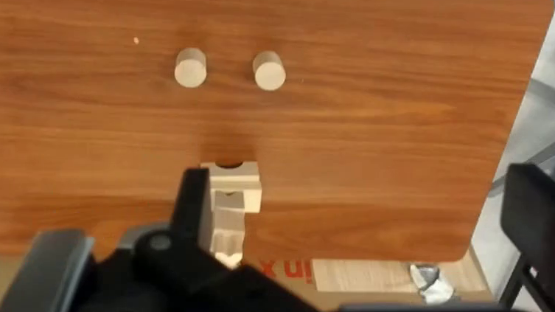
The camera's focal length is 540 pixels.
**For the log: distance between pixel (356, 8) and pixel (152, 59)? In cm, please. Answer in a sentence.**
In the real scene, pixel (356, 8) and pixel (152, 59) are separated by 20.0 cm, point to point.

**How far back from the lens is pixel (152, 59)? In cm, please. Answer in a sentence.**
Pixel (152, 59) appears at a camera distance of 51.1 cm.

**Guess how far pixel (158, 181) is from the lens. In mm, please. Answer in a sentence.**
In this image, the depth of pixel (158, 181) is roughly 583 mm.

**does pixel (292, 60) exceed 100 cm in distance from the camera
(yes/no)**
No

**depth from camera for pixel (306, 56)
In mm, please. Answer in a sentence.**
In camera coordinates, pixel (306, 56) has a depth of 526 mm.

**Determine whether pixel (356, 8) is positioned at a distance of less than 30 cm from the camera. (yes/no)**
No

